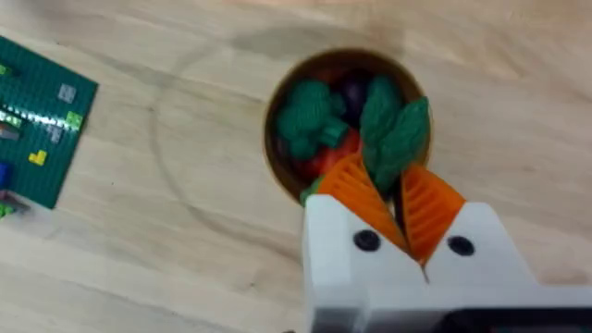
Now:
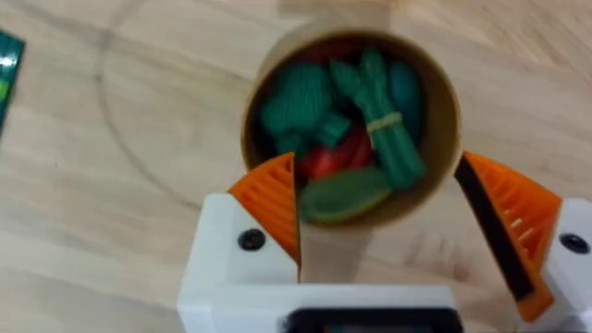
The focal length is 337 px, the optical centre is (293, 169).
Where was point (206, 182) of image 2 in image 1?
[235, 190]
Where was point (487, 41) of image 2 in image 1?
[459, 60]
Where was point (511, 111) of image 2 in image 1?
[488, 115]
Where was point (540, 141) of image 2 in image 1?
[518, 140]
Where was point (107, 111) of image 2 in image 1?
[156, 135]
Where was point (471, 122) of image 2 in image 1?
[454, 127]
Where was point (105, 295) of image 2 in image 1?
[149, 297]
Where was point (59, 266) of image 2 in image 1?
[111, 271]
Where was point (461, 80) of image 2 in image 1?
[441, 92]
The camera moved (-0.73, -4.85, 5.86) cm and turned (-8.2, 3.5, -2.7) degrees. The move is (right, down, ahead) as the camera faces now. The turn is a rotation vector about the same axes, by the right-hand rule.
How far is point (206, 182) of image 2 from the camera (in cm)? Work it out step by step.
In image 1: (235, 190)
Lens distortion: small
With the camera's turn undone = (235, 190) rotated by (8.2, -3.5, 2.7) degrees = (214, 138)
Disparity in y = 138 - 182 = -44 px
Pixels from centre = 138 - 169 = -31 px
Depth = (focal length * move down - pixels from centre * move ahead) / disparity = (337 * (-4.85) - (-31) * 5.86) / (-44) = (-1634.45 - (-181.66)) / (-44) = -1452.79 / (-44) = 33.0 cm
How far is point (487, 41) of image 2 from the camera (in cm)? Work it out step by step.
In image 1: (459, 60)
Lens distortion: small
With the camera's turn undone = (459, 60) rotated by (8.2, -3.5, 2.7) degrees = (449, 16)
Disparity in x = 449 - 487 = -38 px
Pixels from centre = 449 - 293 = 156 px
Depth = (focal length * move right - pixels from centre * move ahead) / disparity = (337 * (-0.73) - 156 * 5.86) / (-38) = (-246.01 - 914.16) / (-38) = -1160.17 / (-38) = 30.5 cm
